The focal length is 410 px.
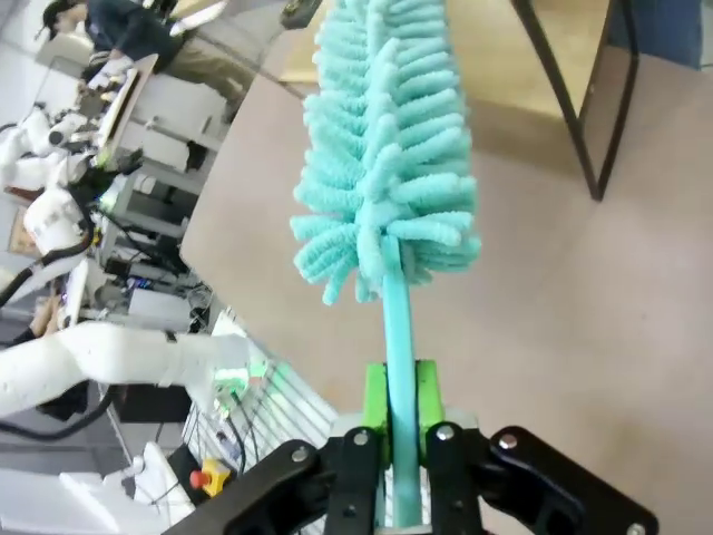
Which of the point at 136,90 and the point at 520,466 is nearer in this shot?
the point at 520,466

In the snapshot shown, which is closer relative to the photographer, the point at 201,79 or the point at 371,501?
the point at 371,501

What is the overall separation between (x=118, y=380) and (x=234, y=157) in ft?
1.729

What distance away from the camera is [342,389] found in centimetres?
52.3

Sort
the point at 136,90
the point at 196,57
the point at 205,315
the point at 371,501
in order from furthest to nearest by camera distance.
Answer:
1. the point at 205,315
2. the point at 196,57
3. the point at 136,90
4. the point at 371,501

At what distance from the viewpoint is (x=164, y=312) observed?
88.23 inches

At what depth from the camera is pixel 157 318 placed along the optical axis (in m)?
2.207

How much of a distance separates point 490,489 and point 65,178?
904 mm

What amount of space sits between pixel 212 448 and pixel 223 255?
498mm

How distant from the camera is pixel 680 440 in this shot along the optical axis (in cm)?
25.7

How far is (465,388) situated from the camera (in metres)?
0.416

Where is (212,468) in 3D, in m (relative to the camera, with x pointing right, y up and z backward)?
(-0.319, -0.442, -0.844)

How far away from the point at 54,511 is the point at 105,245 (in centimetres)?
168.9

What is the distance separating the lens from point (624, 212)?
0.335 metres

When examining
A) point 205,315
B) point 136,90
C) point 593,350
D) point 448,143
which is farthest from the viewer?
point 205,315

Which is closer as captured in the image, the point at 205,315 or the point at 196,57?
the point at 196,57

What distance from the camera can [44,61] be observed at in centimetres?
381.9

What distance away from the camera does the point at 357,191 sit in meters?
0.155

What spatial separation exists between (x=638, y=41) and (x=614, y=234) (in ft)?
0.807

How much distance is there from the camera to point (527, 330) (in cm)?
38.5

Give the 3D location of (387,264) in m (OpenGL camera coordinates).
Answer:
(0.014, 0.005, -0.147)

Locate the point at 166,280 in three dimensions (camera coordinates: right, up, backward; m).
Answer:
(-1.126, -0.006, -2.344)

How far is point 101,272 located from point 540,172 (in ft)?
7.950
